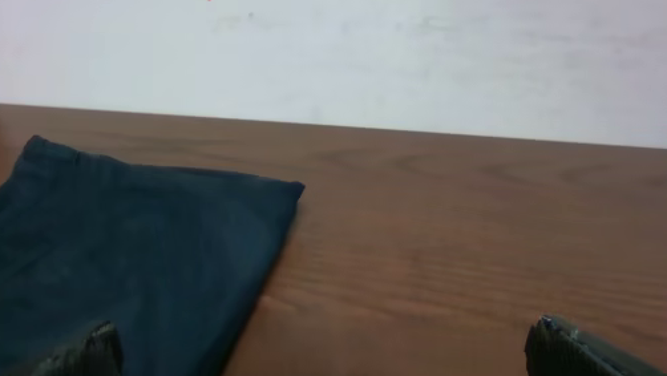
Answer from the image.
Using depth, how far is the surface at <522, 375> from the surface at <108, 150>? Approximately 49.0 cm.
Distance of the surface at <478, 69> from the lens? About 55.9 cm.
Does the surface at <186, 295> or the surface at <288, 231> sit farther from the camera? The surface at <288, 231> is the farther one.
